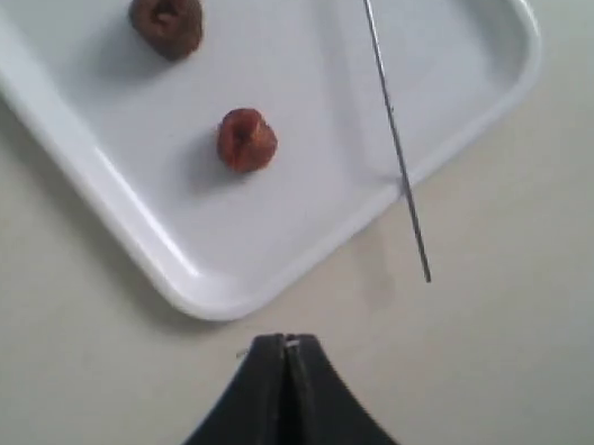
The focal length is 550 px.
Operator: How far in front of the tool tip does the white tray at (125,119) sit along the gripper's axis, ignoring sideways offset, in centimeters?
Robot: Roughly 13.1 cm.
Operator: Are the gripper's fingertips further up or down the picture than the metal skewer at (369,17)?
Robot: In the picture, the gripper's fingertips appear further down.
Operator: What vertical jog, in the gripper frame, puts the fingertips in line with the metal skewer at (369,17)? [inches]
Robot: It's 2.9 in up in the gripper's frame.
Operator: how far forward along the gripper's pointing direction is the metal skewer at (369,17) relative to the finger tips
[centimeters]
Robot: Looks like 14.7 cm.
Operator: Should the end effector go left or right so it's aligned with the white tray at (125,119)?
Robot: The answer is left.
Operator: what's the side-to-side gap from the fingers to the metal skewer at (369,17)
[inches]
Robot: Probably 1.4 in to the right.
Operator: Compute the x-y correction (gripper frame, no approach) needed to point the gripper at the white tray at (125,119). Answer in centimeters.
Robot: Move the gripper 6.5 cm to the left and 3.4 cm up.
